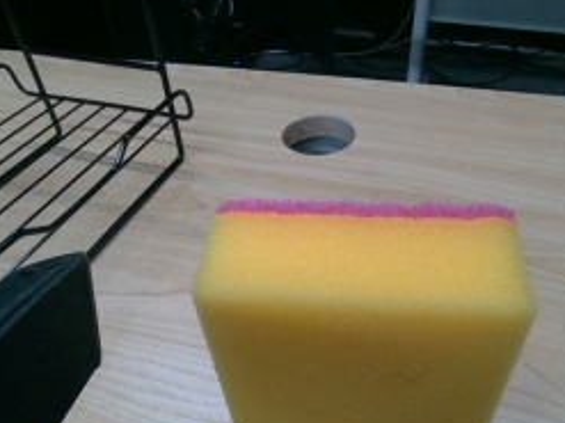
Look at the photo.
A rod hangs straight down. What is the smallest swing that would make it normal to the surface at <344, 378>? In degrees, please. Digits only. 89
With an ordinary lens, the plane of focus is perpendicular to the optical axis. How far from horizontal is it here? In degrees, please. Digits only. 50
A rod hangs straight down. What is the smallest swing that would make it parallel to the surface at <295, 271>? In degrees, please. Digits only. 84
